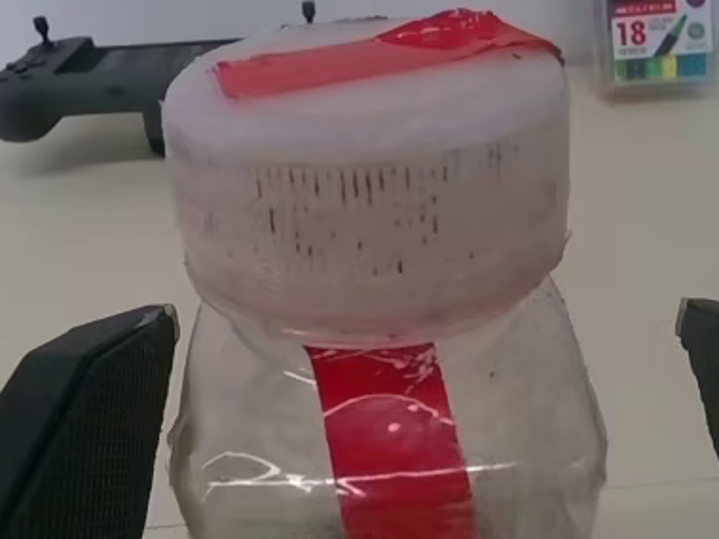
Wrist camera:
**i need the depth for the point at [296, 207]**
72 mm from the camera.

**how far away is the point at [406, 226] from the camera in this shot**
Somewhere near 71 mm.

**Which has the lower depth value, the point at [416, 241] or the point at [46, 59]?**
The point at [416, 241] is nearer.

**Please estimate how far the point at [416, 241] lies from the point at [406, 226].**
approx 2 mm

